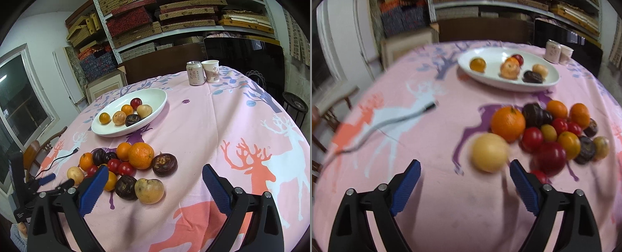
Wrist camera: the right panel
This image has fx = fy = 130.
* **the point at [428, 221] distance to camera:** 0.099m
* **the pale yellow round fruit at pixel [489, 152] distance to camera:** 0.121m
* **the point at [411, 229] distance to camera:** 0.091m
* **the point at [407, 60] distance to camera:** 0.399m
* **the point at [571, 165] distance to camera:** 0.128m
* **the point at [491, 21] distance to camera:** 0.825m
